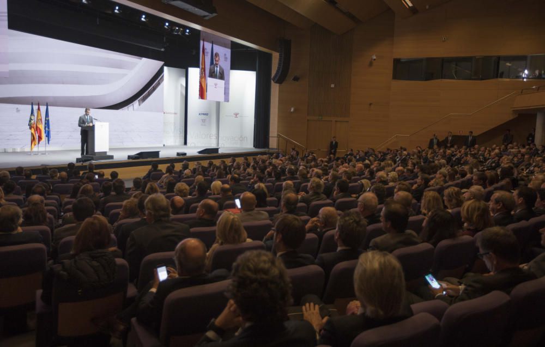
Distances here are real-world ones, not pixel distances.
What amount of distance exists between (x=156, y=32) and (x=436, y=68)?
11.9m

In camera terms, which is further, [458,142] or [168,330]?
[458,142]

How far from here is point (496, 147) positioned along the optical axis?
565 inches

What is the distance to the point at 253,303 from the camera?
61.4 inches

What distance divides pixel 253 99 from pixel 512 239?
18746 millimetres

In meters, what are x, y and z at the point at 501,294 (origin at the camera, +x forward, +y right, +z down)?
(2.03, 1.11, 0.59)

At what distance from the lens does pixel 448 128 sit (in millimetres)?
17906

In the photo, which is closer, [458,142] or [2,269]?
[2,269]

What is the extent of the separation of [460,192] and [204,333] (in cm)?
358

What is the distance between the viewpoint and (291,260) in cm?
260

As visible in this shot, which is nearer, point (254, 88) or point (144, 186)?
point (144, 186)

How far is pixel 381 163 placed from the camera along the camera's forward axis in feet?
34.0

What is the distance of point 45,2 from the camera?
39.7 ft

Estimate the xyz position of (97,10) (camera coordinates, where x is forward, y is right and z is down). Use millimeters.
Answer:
(13094, -5481, -5114)

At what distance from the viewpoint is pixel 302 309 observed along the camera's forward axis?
2256 mm

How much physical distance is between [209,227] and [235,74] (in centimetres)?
1746

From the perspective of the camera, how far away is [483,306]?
191 centimetres

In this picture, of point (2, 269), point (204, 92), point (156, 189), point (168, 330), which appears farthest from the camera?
point (204, 92)

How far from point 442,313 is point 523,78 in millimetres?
18377

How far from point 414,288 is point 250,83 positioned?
60.3ft

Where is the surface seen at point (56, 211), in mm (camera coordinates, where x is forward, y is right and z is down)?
(5324, -2748, 478)

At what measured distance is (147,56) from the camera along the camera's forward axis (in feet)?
53.7

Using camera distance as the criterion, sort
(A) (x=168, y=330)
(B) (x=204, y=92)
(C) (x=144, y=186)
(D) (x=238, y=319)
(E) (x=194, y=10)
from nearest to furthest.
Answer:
(D) (x=238, y=319)
(A) (x=168, y=330)
(C) (x=144, y=186)
(E) (x=194, y=10)
(B) (x=204, y=92)
